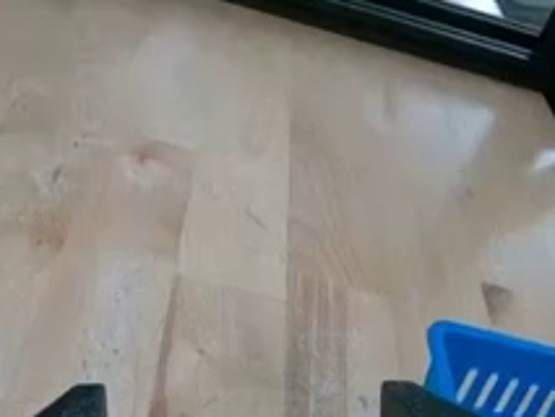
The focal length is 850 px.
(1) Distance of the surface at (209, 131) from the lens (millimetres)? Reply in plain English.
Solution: The z-distance from the camera to the surface at (209, 131) is 432 mm.
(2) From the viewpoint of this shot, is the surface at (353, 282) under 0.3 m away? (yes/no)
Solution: No.
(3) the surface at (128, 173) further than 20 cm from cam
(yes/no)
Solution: Yes.
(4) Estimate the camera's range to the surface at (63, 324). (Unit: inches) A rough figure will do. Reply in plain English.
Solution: In this image, the depth of the surface at (63, 324) is roughly 12 in.
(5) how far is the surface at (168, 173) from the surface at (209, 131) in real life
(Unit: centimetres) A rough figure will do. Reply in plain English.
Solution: Measured point to point, the surface at (209, 131) and the surface at (168, 173) are 5 cm apart.
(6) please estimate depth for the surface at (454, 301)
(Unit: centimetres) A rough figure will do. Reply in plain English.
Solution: The camera sees the surface at (454, 301) at a depth of 38 cm.
